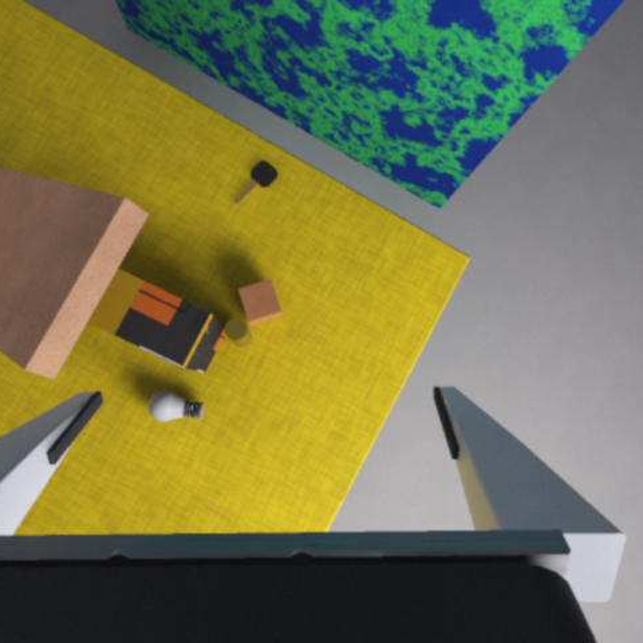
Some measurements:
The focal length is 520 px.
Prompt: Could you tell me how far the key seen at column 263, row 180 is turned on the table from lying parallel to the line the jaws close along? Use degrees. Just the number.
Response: 47

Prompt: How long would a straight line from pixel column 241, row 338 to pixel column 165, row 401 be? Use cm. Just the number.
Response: 9.9

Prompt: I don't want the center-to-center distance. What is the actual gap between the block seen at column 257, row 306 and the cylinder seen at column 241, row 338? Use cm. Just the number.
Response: 0.5

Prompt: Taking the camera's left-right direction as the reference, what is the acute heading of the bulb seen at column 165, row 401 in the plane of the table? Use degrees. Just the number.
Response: 8

